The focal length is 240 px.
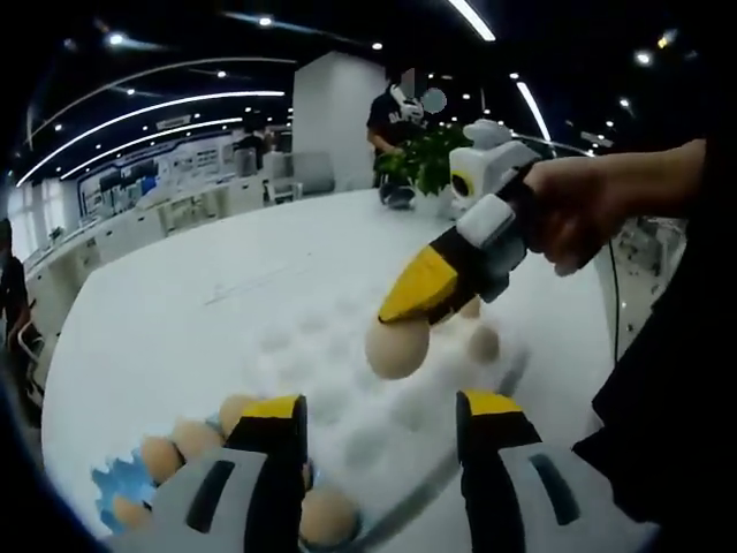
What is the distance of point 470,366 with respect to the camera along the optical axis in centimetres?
21.8

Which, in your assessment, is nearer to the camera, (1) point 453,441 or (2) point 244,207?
(1) point 453,441

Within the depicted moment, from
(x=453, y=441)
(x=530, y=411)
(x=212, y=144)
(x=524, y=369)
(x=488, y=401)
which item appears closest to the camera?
(x=488, y=401)

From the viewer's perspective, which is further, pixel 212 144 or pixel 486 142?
pixel 212 144

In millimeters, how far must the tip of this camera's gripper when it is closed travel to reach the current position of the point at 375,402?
80

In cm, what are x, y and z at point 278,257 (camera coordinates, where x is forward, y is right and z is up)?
(50.4, -21.6, 5.2)

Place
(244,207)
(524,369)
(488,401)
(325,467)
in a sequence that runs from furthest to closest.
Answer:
(244,207), (524,369), (325,467), (488,401)

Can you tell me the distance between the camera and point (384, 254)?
53.0 cm

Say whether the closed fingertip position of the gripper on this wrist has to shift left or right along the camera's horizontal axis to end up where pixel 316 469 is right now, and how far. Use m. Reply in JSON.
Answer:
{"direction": "left", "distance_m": 0.039}

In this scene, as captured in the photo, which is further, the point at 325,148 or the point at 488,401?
the point at 325,148

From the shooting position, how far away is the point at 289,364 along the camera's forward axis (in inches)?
8.54

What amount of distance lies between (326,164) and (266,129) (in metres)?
2.909

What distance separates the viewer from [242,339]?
0.280 metres

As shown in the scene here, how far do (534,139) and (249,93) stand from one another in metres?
5.771

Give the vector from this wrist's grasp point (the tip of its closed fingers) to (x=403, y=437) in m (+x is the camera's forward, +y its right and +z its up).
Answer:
(0.032, 0.023, -0.067)

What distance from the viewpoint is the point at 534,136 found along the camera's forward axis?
3.275 m

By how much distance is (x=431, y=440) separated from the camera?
0.503 feet

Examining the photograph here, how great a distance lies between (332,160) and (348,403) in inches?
117.32

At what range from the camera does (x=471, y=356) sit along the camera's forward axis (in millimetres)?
230

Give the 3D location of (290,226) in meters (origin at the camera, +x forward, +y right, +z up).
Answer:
(0.698, -0.260, 0.166)

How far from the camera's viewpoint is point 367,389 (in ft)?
0.647

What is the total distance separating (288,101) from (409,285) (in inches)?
221.98

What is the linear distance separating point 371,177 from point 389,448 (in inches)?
110.92

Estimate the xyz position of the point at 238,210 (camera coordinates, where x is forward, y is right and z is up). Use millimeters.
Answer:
(2282, -1497, 770)

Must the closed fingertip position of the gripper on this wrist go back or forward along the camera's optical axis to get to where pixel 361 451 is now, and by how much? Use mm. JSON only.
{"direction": "forward", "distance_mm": 21}

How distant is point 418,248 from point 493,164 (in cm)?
40.6

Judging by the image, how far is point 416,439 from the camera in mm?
154
